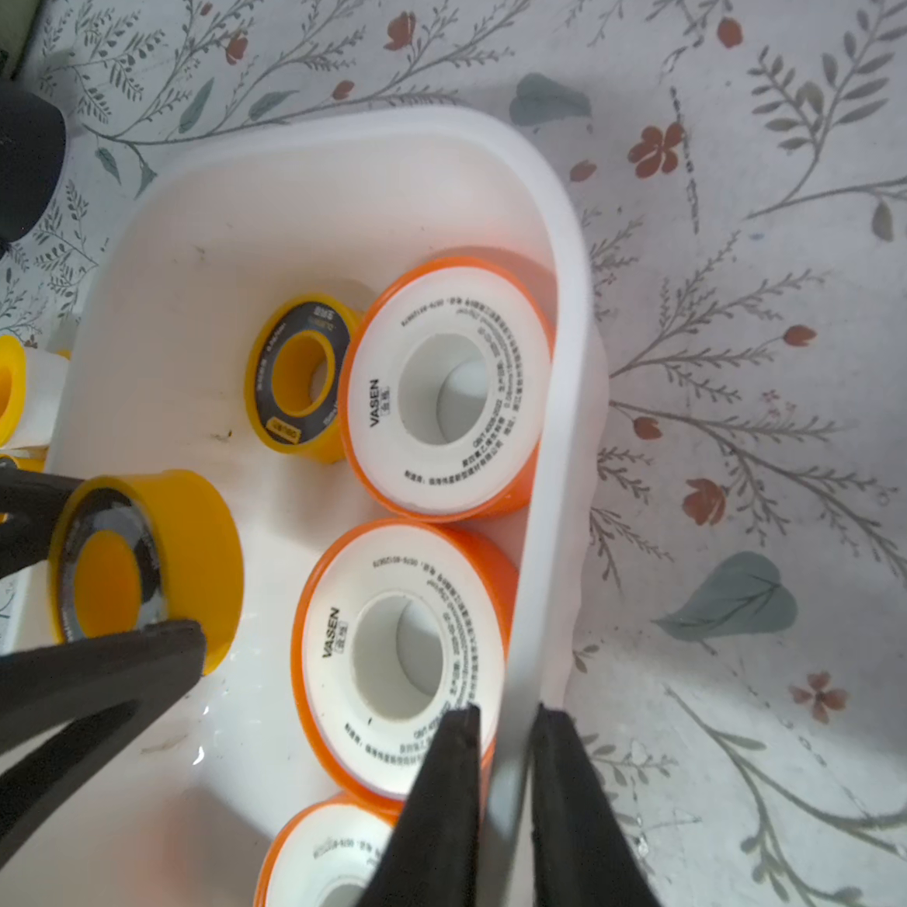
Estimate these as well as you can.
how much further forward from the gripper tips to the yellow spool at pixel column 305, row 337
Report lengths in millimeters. 116
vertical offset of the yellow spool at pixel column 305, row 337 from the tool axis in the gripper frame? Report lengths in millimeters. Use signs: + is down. -38
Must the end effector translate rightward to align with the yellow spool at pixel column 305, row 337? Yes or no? no
